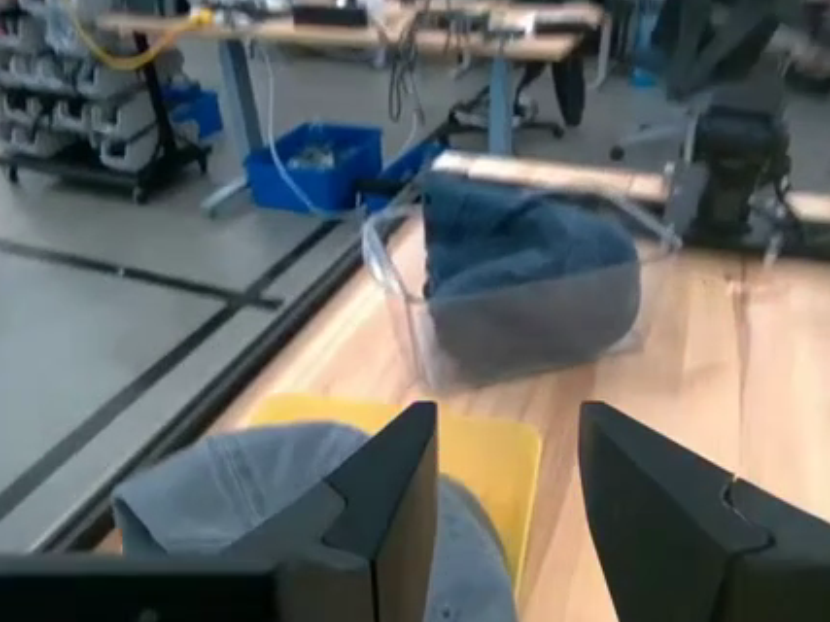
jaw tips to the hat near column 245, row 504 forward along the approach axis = 12.8 cm
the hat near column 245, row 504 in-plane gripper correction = left: 9.9 cm / down: 10.7 cm
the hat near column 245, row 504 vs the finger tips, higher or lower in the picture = lower
